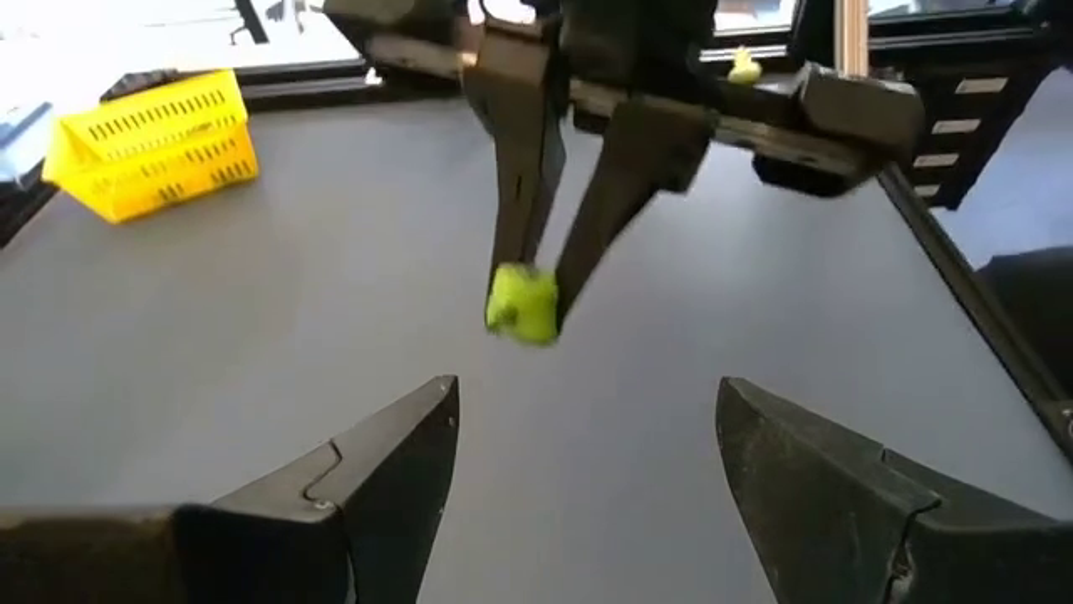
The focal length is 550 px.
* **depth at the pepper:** 17 cm
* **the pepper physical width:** 2 cm
